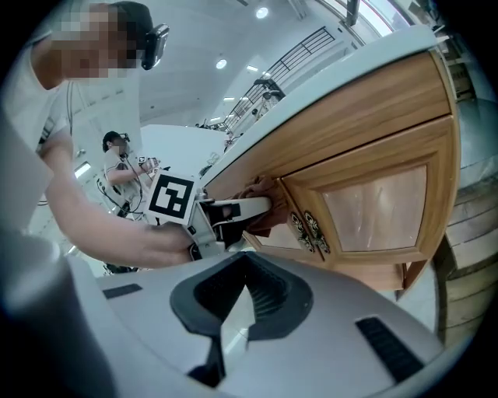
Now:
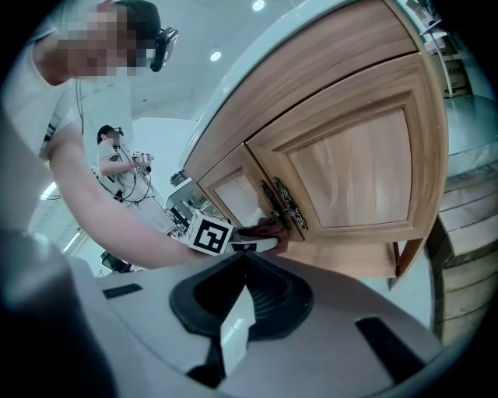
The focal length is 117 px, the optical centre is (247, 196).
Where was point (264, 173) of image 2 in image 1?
[296, 206]
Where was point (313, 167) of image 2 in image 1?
[342, 206]
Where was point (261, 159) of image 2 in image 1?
[294, 195]
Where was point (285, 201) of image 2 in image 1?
[312, 231]
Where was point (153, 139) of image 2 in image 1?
[161, 146]
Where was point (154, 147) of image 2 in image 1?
[162, 154]
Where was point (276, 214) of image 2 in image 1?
[303, 241]
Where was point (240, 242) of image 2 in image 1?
hidden
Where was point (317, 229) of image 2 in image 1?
[338, 253]
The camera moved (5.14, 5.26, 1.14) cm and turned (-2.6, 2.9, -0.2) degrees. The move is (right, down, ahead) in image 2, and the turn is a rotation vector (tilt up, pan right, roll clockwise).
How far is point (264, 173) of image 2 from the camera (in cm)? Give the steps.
Match in image 1: (296, 206)
Lens distortion: small
With the camera's turn undone = (296, 206) rotated by (2.6, -2.9, 0.2) degrees = (289, 201)
Disparity in y = 201 − 173 = 28 px
Pixels from centre = 201 − 196 = 5 px
Depth = (focal length × move down − pixels from centre × move ahead) ÷ disparity = (117 × 5.26 − 5 × 1.14) ÷ 28 = (615.42 − 5.7) ÷ 28 = 609.72 ÷ 28 = 21.8 cm
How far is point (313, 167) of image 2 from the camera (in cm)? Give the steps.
Match in image 1: (342, 206)
Lens distortion: too large to triangulate
Depth ≈ 16.0 cm
